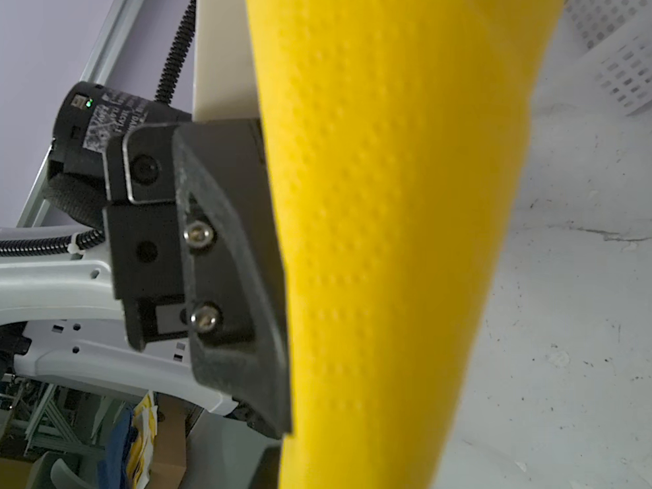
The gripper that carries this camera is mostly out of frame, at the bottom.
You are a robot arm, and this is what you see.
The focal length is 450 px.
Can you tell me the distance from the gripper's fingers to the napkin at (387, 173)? ~71 millimeters
